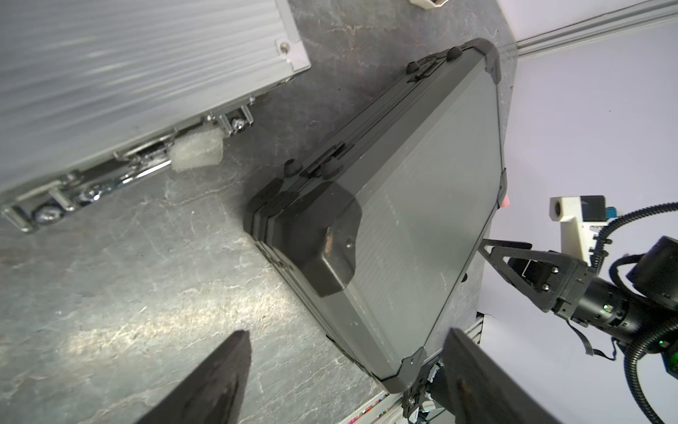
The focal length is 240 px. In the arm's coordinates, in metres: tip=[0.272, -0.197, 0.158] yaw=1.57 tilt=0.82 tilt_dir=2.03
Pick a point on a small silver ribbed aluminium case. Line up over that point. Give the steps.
Small silver ribbed aluminium case: pixel (128, 62)
Spot straight below the gripper: (224, 256)
Error right in the image ≈ -0.051 m
Error up in the image ≈ 0.108 m
Image right, in the arm's axes = (cos(yaw), sin(yaw)) = (cos(1.57), sin(1.57)) = (0.001, 1.000)
Image up, in the arm's axes = (-sin(yaw), cos(yaw)) = (-1.000, 0.001)
Move = error right * image right + error up * image up = -0.051 * (0.001, 1.000) + 0.108 * (-1.000, 0.001) = (-0.108, -0.051) m
Goal = tip + move = (0.272, -0.197) + (-0.108, -0.051) = (0.164, -0.248) m
Length of the move = sqrt((-0.108)^2 + (-0.051)^2) = 0.119 m
Already lined up (within 0.02 m)? 0.119 >= 0.02, so no
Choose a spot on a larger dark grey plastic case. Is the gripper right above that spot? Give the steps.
Larger dark grey plastic case: pixel (410, 227)
Spot straight below the gripper: (224, 256)
Error right in the image ≈ 0.113 m
Error up in the image ≈ 0.022 m
Image right, in the arm's axes = (cos(yaw), sin(yaw)) = (cos(1.57), sin(1.57)) = (0.001, 1.000)
Image up, in the arm's axes = (-sin(yaw), cos(yaw)) = (-1.000, 0.001)
Move = error right * image right + error up * image up = 0.113 * (0.001, 1.000) + 0.022 * (-1.000, 0.001) = (-0.022, 0.113) m
Goal = tip + move = (0.272, -0.197) + (-0.022, 0.113) = (0.250, -0.084) m
Length of the move = sqrt((-0.022)^2 + 0.113^2) = 0.115 m
Lined up (within 0.02 m)? 0.115 >= 0.02, so no
